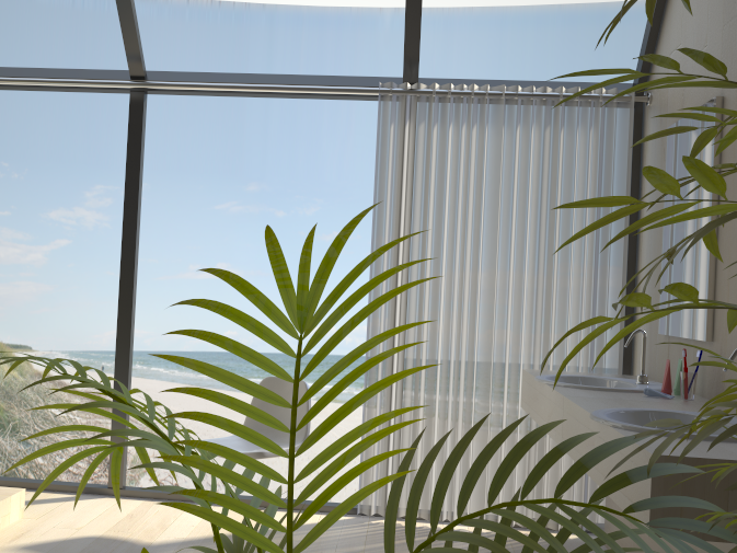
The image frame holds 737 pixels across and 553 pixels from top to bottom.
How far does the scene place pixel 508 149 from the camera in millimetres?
4649

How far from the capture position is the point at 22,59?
14021 millimetres

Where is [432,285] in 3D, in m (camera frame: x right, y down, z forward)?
(0.30, 0.04, 4.68)

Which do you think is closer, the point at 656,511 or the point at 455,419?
the point at 656,511

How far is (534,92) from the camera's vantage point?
182 inches

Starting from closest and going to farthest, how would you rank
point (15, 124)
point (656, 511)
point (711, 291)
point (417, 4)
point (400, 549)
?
point (656, 511) → point (711, 291) → point (400, 549) → point (417, 4) → point (15, 124)

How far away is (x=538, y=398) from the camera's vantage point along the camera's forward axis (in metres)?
3.97

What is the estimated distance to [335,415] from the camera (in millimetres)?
963

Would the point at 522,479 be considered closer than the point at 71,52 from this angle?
Yes

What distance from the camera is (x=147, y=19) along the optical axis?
14773 millimetres

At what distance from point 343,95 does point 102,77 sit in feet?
4.05

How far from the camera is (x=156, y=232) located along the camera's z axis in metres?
14.8

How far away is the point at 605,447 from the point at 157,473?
14444 millimetres

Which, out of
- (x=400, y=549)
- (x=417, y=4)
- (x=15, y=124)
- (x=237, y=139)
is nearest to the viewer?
(x=400, y=549)

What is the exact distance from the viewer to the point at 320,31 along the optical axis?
15157 millimetres

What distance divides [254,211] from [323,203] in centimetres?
109

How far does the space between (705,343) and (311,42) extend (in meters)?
12.4

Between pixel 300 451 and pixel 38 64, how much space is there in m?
14.5

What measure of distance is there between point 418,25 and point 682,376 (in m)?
2.06

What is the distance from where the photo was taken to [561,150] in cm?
464

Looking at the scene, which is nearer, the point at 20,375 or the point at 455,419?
the point at 455,419

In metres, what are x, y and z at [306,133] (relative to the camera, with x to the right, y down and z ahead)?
(-0.98, -2.25, 15.13)

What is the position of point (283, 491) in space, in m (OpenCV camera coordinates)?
(-1.33, 3.33, 15.03)
